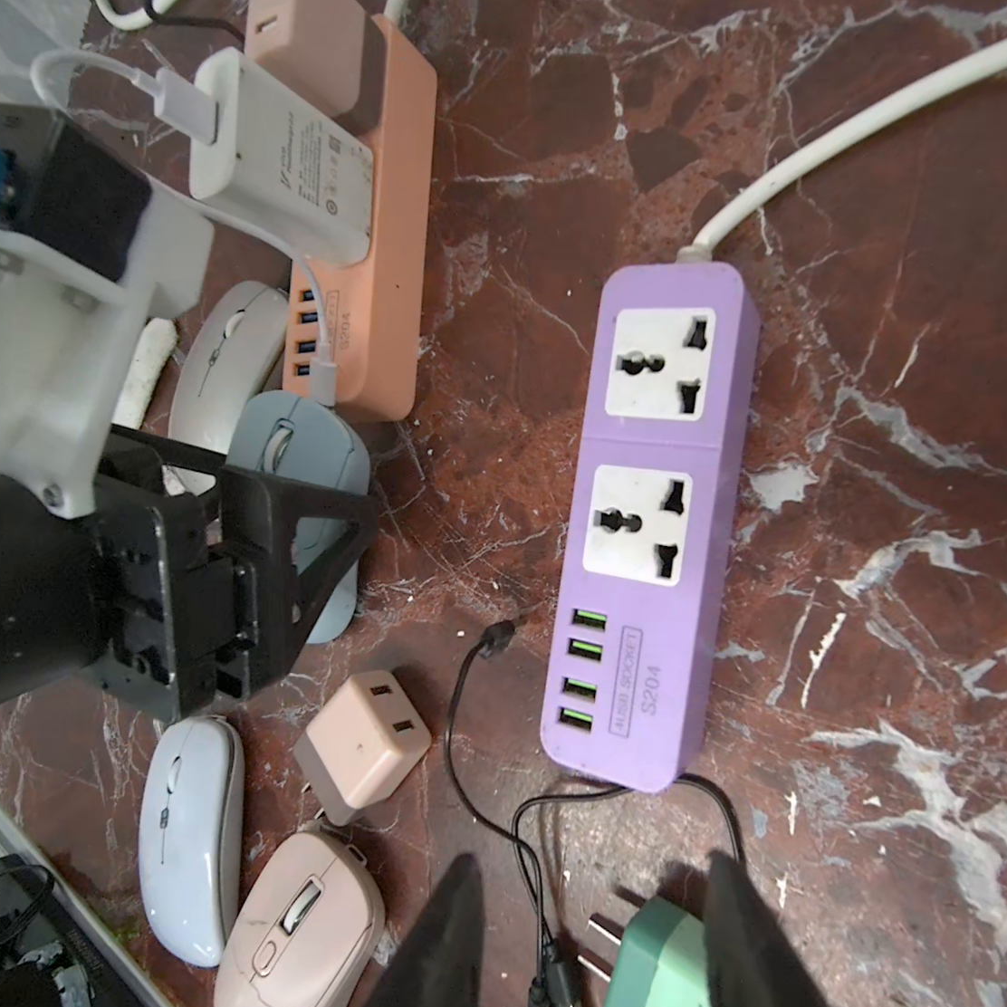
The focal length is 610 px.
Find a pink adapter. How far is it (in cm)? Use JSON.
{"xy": [361, 737], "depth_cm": 24.7}
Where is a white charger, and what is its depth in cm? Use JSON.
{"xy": [280, 163], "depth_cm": 21.9}
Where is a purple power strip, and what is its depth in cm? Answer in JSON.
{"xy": [647, 548], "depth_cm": 19.8}
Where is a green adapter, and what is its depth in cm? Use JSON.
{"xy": [658, 982], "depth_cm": 19.0}
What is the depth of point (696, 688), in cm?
19.9
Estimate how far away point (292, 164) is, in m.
0.22
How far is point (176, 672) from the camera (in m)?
0.17
